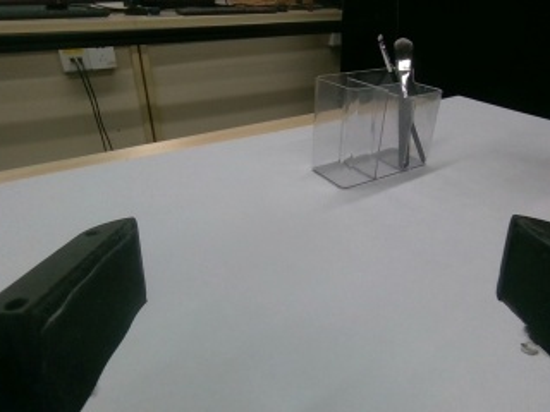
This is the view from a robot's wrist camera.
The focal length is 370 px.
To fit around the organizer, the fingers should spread 13.1 centimetres.
